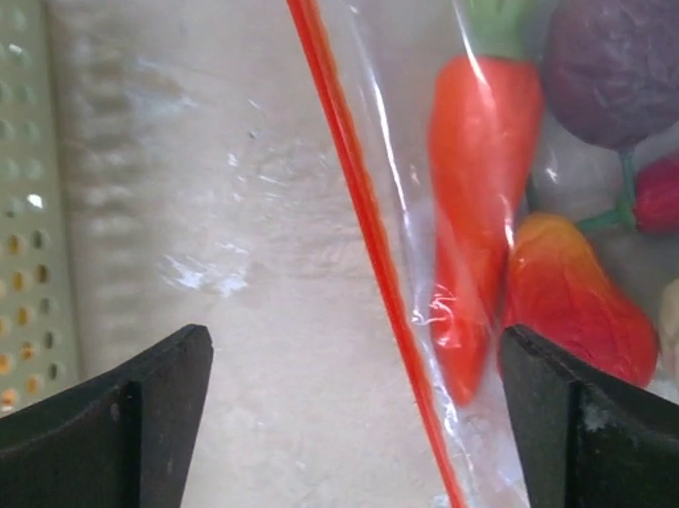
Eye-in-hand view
I want to add a text label beside the carrot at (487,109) on its side facing the gripper. Should it go to the left or right of the carrot? -> left
Would a left-to-right scan of this photo reach the red zip strip before the carrot? -> yes
